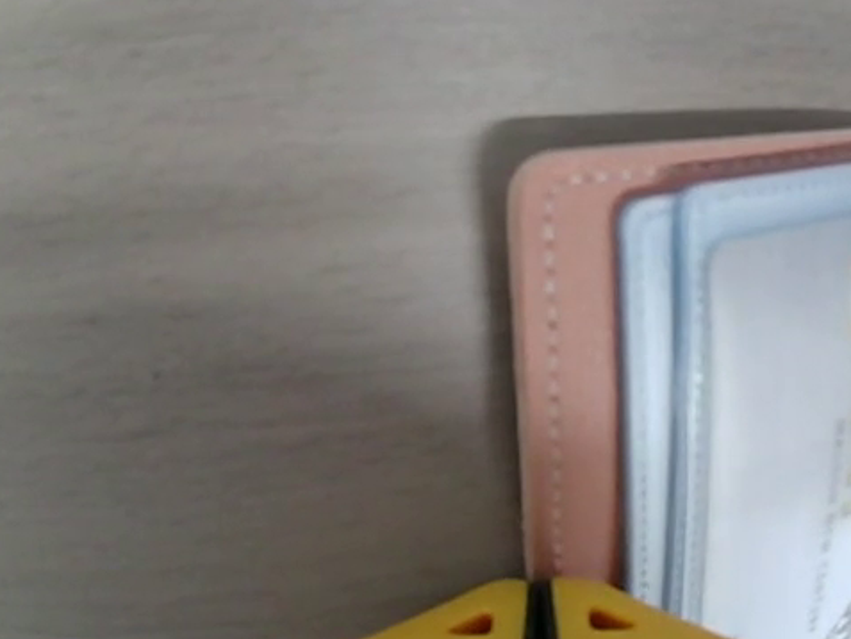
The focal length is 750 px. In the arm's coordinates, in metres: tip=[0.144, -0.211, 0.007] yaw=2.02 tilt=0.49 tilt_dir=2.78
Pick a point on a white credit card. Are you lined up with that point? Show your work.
White credit card: pixel (844, 323)
Spot straight below the gripper: (526, 608)
Offset right in the image ≈ 0.040 m
Offset up in the image ≈ 0.039 m
Image right, in the arm's axes = (cos(yaw), sin(yaw)) = (cos(2.02), sin(2.02)) = (-0.434, 0.901)
Image up, in the arm's axes = (-sin(yaw), cos(yaw)) = (-0.901, -0.434)
Move = offset right × image right + offset up × image up = 0.040 × (-0.434, 0.901) + 0.039 × (-0.901, -0.434) = (-0.052, 0.019) m
Target = tip + move = (0.144, -0.211) + (-0.052, 0.019) = (0.092, -0.192) m
Length of the move = √((-0.052)² + 0.019²) = 0.055 m
Lined up (within 0.02 m)? 0.055 ≥ 0.02, so no
